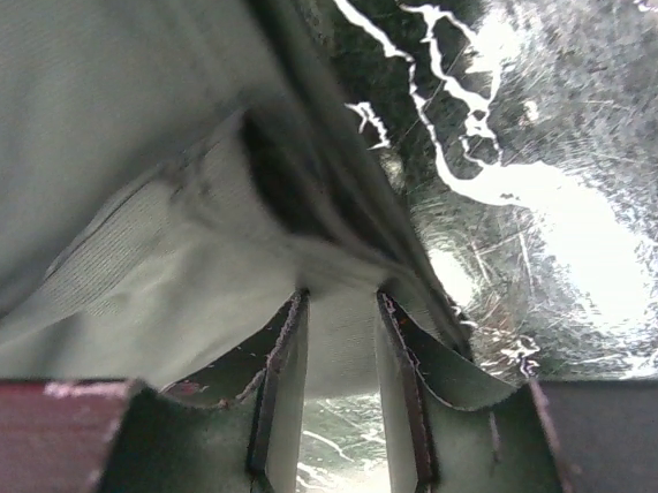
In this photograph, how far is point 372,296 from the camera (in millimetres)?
155

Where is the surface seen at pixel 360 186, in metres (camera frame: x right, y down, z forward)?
(0.009, -0.017, 0.124)

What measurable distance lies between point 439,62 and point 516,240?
59mm

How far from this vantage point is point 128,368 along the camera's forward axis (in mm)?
211

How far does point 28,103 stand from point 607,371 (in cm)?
21.4

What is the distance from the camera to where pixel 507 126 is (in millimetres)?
107

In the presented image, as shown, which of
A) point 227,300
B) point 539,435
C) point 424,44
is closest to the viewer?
point 539,435

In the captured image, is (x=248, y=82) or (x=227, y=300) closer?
(x=248, y=82)

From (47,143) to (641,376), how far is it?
221 millimetres

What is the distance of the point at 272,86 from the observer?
0.353 ft

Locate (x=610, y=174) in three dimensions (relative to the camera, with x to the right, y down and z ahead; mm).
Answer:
(72, -18, 112)

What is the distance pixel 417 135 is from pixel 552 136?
0.033 m

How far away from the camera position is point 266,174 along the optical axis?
0.124 meters

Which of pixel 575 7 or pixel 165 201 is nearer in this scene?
pixel 575 7

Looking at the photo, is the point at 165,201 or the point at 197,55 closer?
the point at 197,55

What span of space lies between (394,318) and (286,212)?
43 mm

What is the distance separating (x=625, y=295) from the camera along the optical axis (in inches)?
5.59

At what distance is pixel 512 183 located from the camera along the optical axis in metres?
0.118

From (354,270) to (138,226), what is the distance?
0.228ft

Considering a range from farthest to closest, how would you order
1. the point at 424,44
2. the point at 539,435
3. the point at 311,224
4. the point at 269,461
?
the point at 311,224
the point at 424,44
the point at 269,461
the point at 539,435

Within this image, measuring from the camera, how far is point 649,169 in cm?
11.0

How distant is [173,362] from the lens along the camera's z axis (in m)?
0.202

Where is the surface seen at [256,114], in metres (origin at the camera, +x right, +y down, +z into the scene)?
(-0.018, -0.033, 0.114)
